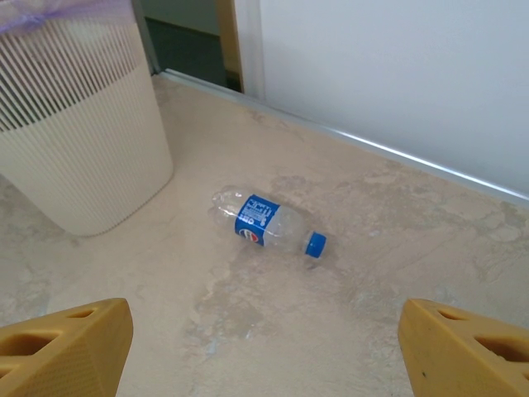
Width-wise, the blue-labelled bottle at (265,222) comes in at 57 millimetres.
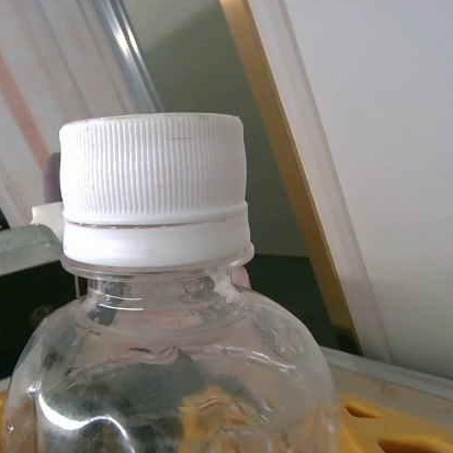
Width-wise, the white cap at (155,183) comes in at 31 millimetres.
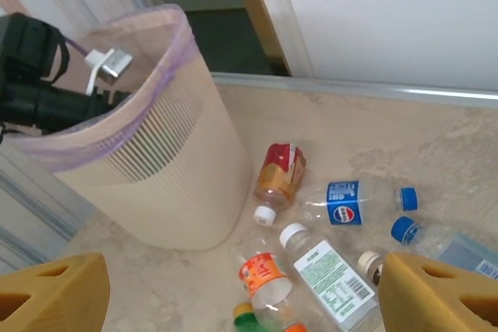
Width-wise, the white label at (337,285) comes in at 53 millimetres.
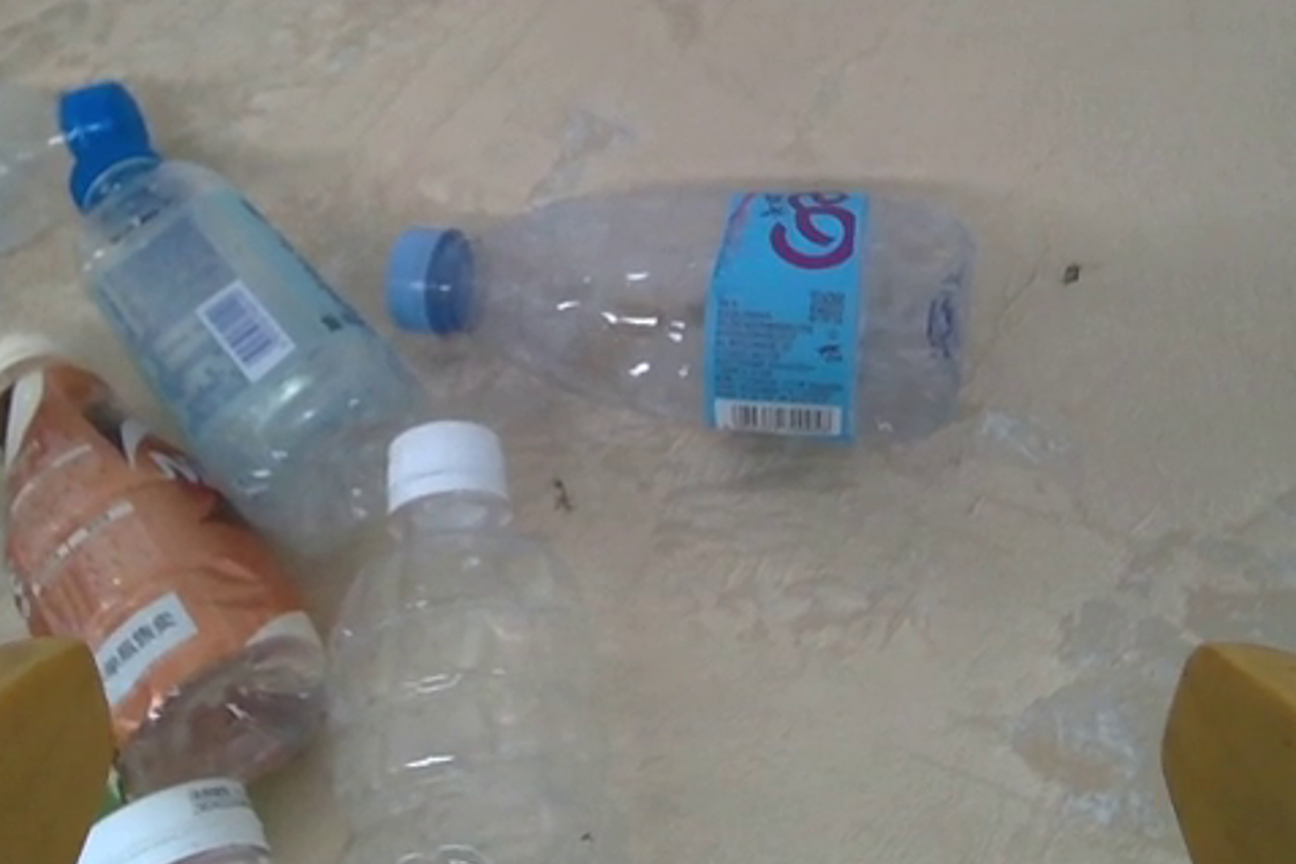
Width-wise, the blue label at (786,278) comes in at 37 millimetres.
